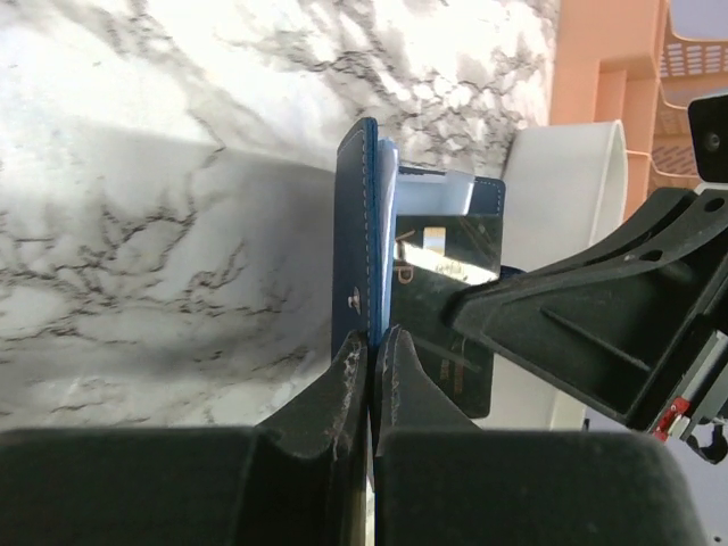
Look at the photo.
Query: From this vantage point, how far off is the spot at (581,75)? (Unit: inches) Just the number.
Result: 18.2
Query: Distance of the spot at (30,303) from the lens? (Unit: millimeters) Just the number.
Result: 137
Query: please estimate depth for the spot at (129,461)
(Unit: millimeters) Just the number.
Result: 33
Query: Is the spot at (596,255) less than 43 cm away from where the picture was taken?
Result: yes
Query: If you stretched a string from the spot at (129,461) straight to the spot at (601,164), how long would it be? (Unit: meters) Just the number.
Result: 0.373
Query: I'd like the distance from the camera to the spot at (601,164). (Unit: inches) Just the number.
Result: 13.5
